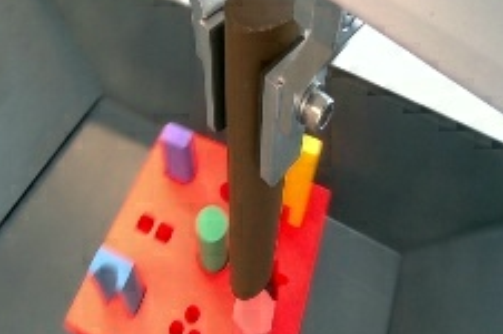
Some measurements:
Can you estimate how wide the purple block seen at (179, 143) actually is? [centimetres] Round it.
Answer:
Around 3 cm, I'd say.
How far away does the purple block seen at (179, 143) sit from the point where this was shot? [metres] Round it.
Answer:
That's 0.40 m.
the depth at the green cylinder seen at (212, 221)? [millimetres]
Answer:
354 mm from the camera.
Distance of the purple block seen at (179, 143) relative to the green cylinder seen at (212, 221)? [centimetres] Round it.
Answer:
Close to 9 cm.
